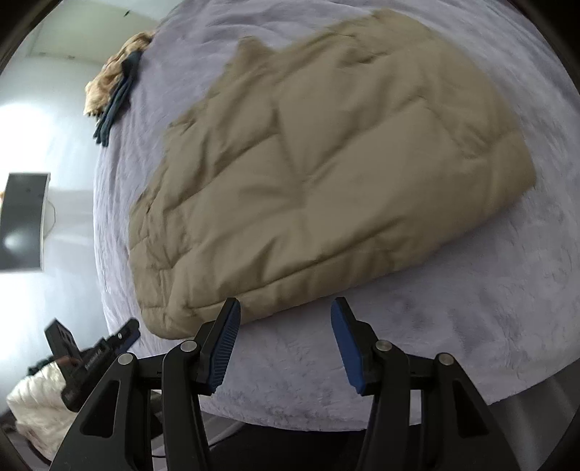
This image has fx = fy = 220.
> Can you tell how far the surface at <187, 139> is from the camera? In centimeters, please. Number only.
25.3
> Checking: how far is the surface at <274, 401> from my camera right now? In centimeters, please. Number only.
26.3
> Which is closer to the camera if you compare the surface at <317, 107> and the surface at <391, 135>?
surface at <391, 135>
> camera to the surface at <172, 159> distance pls
In centimeters, please. Number only.
27.4
> camera to the surface at <170, 347> distance pls
In centimeters, please. Number only.
42.1
> What is the distance between the camera and the surface at <389, 235>? In centimeters, please. Number only.
13.8
